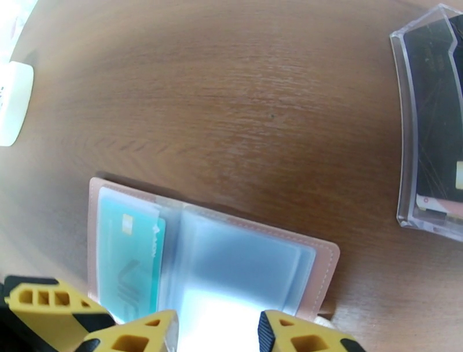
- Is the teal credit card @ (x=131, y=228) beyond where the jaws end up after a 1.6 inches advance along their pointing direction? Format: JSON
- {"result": true}
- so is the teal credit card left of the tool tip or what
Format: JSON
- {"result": true}
